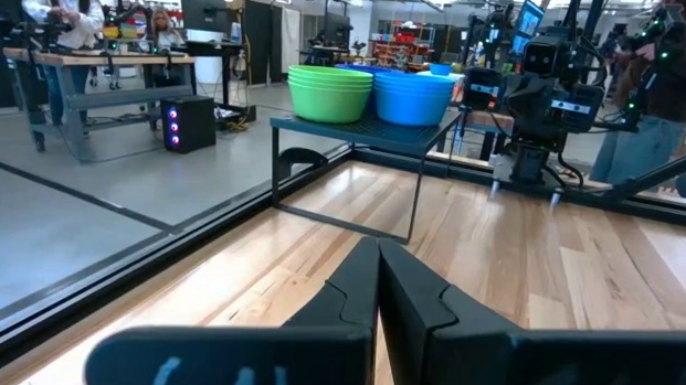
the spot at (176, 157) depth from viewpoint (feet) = 10.1
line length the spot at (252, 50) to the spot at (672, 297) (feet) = 14.2
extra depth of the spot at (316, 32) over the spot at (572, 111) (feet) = 11.7
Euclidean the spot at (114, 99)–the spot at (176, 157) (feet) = 2.2
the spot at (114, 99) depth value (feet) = 9.8
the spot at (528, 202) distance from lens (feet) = 2.1
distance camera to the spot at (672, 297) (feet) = 1.3
